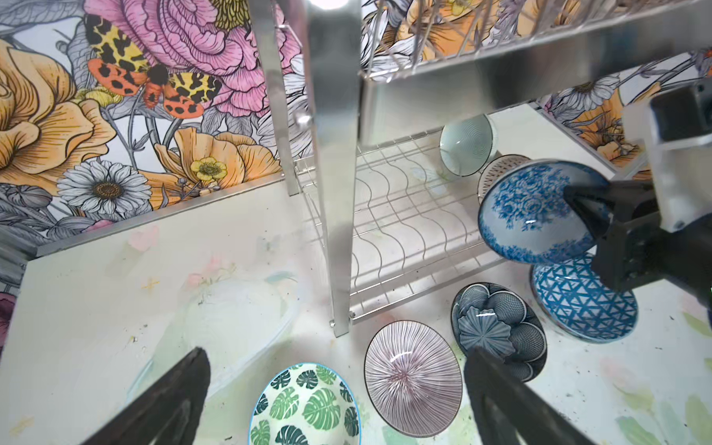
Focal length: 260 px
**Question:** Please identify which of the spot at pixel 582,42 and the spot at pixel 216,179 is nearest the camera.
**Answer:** spot at pixel 582,42

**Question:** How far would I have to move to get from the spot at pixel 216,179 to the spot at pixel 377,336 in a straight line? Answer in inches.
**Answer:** 16.5

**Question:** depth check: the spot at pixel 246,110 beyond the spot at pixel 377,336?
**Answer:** Yes.

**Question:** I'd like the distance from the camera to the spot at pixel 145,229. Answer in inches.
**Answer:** 18.3

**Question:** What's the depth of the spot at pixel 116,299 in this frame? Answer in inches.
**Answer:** 15.7

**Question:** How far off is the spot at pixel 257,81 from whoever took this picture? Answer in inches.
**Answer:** 16.3

